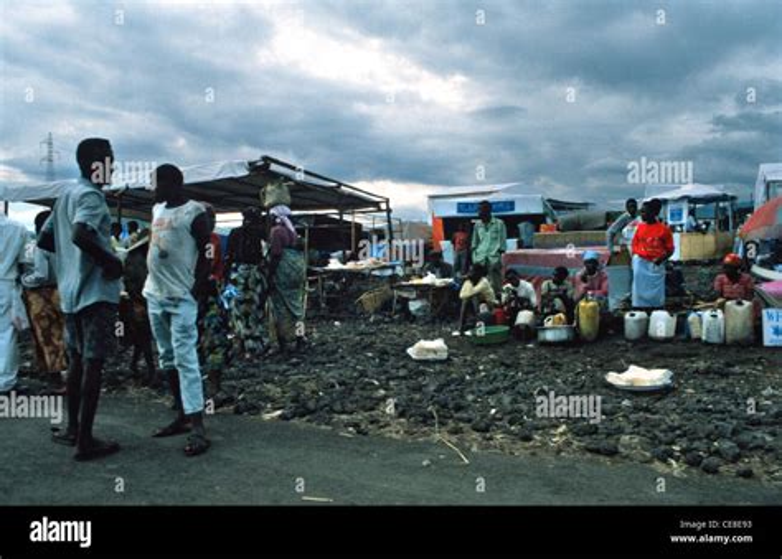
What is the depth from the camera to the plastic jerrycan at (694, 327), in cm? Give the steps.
Edges: (694, 310), (694, 340)
Real size across the view: about 39.2 cm
Size in pixels = 340 - 310 = 30 px
Focal length: about 600 px
Depth = focal length * real size / size in pixels = 600 * 39.2 / 30 = 784.0 cm
